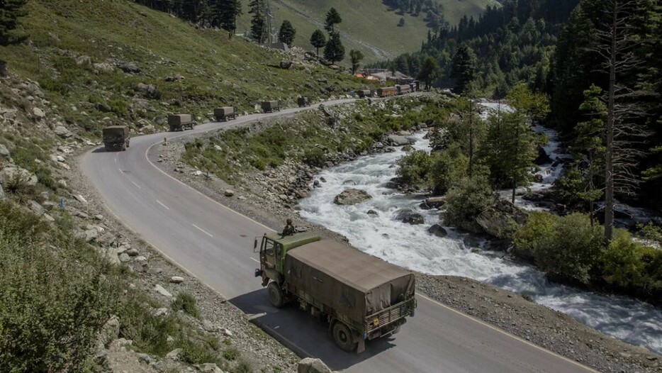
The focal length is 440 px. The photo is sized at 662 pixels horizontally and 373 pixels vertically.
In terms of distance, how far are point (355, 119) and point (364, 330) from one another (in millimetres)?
57801

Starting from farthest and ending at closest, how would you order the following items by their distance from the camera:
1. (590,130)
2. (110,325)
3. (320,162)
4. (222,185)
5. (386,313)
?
(320,162), (222,185), (590,130), (386,313), (110,325)

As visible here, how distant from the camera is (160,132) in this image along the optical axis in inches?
1962

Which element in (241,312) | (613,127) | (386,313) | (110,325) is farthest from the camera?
(613,127)

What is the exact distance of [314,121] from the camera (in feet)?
203

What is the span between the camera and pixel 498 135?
41.5 m

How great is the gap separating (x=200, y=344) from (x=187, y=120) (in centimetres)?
4038

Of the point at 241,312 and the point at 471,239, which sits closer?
the point at 241,312

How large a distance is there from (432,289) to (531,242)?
427 inches

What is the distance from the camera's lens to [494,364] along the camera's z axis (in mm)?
14898

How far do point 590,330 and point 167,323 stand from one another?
16577 millimetres

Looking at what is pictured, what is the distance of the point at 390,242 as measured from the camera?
30.0m

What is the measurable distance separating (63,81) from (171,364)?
48.5 m

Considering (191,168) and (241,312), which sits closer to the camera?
(241,312)

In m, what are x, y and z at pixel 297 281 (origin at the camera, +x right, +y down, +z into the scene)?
(-1.26, 3.57, 16.34)

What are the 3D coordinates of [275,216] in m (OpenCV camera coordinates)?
(-3.57, 1.94, 28.03)

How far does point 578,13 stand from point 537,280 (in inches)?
2655

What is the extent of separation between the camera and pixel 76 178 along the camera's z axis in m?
30.6

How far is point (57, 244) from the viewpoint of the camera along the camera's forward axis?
14977 millimetres

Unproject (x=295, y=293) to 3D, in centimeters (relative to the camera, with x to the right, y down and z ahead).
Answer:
(-134, 410, 1664)

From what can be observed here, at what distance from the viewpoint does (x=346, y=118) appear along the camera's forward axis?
68.7 m

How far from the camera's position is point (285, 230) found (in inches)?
727

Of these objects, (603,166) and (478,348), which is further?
(603,166)
